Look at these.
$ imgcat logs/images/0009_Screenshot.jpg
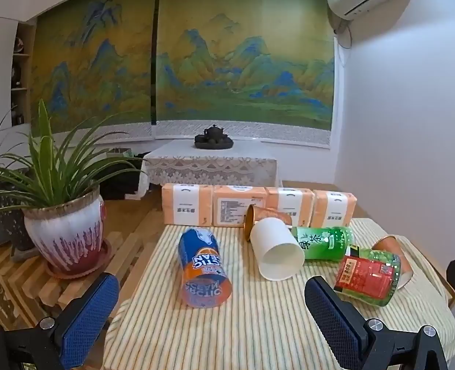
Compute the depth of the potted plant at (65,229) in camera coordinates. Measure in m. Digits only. 0.274
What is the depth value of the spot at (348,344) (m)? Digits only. 0.056
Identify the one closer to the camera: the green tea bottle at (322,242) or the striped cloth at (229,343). striped cloth
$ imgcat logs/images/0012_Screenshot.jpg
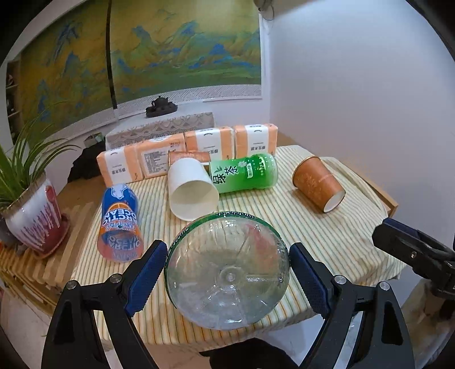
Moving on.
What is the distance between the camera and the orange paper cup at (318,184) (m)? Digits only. 0.263
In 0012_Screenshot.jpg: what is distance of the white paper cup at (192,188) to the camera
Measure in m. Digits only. 0.249
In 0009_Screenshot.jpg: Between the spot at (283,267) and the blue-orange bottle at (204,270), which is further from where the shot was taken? spot at (283,267)
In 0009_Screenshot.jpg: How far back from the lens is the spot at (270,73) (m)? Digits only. 1.655
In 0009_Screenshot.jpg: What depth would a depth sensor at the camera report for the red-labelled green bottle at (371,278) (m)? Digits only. 0.252
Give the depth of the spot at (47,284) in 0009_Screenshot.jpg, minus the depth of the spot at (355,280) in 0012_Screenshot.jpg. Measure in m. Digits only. 0.121
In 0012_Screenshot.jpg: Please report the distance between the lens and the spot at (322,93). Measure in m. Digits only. 0.928
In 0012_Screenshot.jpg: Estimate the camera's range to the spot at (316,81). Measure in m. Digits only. 0.937
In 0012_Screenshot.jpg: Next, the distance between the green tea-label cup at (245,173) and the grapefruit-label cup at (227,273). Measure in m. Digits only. 0.217
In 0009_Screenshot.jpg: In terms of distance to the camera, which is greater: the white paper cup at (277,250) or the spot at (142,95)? spot at (142,95)
